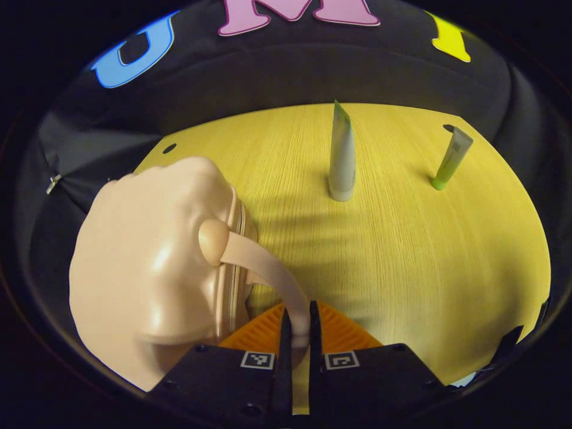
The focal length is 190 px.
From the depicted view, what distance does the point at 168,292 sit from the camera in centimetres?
9.3

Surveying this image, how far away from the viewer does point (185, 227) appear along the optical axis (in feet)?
0.378

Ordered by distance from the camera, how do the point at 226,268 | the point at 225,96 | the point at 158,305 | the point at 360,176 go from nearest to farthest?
the point at 158,305 → the point at 226,268 → the point at 360,176 → the point at 225,96

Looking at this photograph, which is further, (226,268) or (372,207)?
(372,207)

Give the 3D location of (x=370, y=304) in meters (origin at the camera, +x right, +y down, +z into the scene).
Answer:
(0.092, 0.113, 0.173)

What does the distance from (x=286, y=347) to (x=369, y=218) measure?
0.678ft

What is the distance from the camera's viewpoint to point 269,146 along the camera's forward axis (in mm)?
369

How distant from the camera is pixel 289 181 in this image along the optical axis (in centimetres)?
30.2

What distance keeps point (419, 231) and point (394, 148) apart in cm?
20.0

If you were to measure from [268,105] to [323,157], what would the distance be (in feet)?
1.022

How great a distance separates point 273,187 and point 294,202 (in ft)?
0.161

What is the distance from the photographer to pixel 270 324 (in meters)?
0.103

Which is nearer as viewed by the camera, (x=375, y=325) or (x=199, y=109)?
(x=375, y=325)

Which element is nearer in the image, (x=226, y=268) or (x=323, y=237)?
(x=226, y=268)

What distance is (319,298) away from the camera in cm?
19.1

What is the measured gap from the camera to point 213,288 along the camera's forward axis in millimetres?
119

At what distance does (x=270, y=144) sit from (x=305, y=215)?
211 millimetres

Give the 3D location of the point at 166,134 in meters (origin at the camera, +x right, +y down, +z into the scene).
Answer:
(-0.469, -0.351, 0.571)

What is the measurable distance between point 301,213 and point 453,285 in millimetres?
240

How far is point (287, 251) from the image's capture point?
0.233m

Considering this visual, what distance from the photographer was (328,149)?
1.079 ft

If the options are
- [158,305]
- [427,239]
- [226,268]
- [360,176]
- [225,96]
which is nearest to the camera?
[158,305]

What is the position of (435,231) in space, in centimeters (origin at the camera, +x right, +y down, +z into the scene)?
(20.2, 2.5, 20.0)
